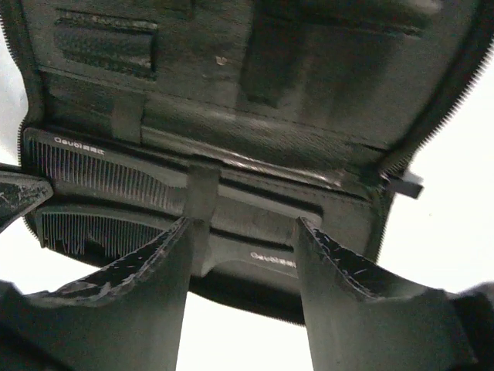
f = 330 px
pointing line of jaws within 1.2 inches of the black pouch yes
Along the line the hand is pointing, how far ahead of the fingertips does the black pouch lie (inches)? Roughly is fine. 2 inches more.
